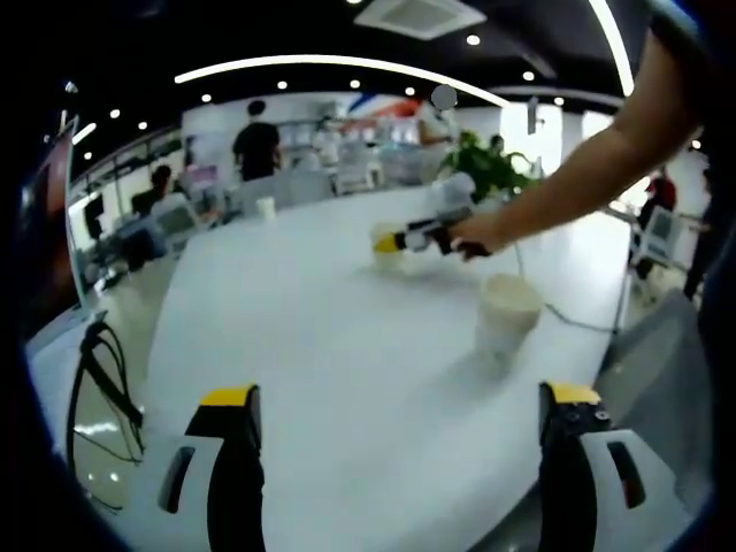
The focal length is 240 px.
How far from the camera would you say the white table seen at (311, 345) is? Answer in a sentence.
From where the picture was taken, the white table seen at (311, 345) is about 33.2 cm away.
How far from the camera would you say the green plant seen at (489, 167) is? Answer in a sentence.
From where the picture was taken, the green plant seen at (489, 167) is about 77.2 cm away.
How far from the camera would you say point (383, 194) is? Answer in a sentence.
From where the picture was taken, point (383, 194) is about 130.5 cm away.
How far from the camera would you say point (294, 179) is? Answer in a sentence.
From where the picture was taken, point (294, 179) is about 111.5 cm away.
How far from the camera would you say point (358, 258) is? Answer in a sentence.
From where the picture was taken, point (358, 258) is about 58.5 cm away.
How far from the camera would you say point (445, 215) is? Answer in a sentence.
From where the picture was taken, point (445, 215) is about 39.9 cm away.
